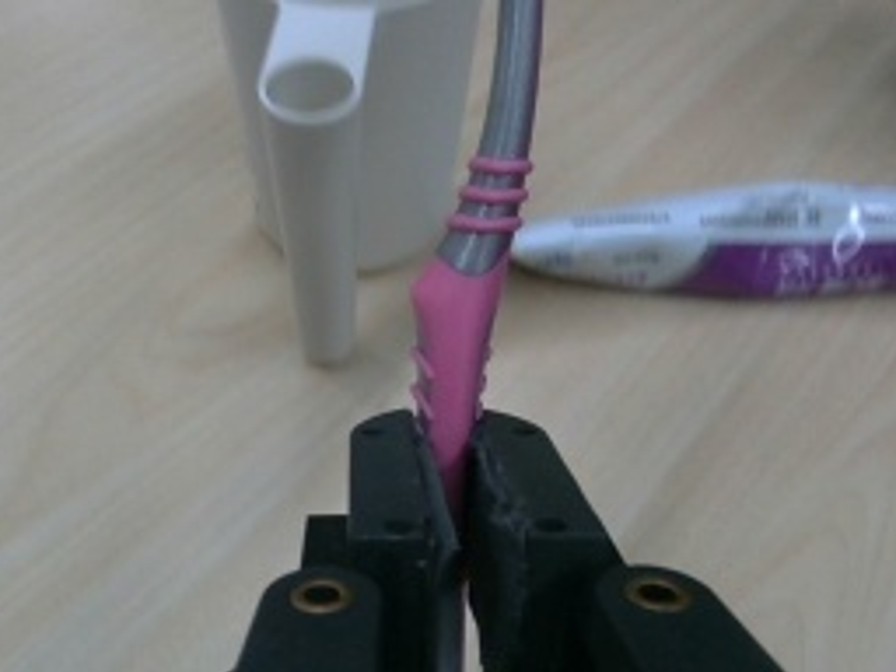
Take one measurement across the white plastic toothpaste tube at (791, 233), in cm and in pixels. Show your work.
Actual size ≈ 3.7 cm
Edges: (791, 183), (791, 295)
Size in the image = 295 - 183 = 112 px
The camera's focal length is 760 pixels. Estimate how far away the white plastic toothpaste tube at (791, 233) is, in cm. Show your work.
Depth = focal length × actual size / size in the image = 760 × 3.7 / 112 = 25.1 cm
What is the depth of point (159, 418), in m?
0.233
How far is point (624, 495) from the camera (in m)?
0.224
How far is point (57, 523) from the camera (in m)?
0.214
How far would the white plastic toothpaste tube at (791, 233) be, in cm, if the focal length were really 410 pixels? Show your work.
Depth = focal length × actual size / size in the image = 410 × 3.7 / 112 = 13.5 cm
